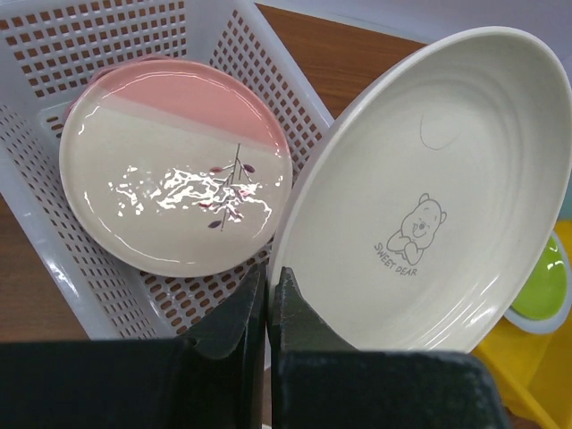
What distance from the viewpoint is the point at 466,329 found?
0.221 metres

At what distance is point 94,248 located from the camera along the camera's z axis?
0.289 metres

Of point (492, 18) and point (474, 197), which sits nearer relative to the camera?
point (474, 197)

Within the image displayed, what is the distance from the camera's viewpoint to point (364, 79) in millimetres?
524

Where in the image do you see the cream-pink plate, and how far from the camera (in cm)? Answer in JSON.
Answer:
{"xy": [171, 171], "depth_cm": 32.3}

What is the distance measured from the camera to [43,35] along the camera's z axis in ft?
0.971

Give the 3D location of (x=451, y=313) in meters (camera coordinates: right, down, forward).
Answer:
(0.103, 0.061, 0.222)

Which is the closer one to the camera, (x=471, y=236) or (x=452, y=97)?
(x=452, y=97)

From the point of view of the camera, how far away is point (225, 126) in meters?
0.352

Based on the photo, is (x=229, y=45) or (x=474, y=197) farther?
(x=229, y=45)

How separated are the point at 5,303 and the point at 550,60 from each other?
411mm

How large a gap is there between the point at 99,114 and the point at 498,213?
32.2cm

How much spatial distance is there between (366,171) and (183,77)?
264 mm

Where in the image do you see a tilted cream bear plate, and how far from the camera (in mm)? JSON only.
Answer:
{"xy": [430, 171], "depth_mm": 176}

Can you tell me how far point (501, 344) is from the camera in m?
0.467

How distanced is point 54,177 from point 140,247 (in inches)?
3.89

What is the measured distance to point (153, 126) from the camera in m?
0.323

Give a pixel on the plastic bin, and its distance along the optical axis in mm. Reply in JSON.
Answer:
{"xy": [134, 28], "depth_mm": 346}

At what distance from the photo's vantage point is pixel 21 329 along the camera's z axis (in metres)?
0.293

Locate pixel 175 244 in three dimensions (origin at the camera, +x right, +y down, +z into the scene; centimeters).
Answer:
(-10.3, 2.4, 31.0)
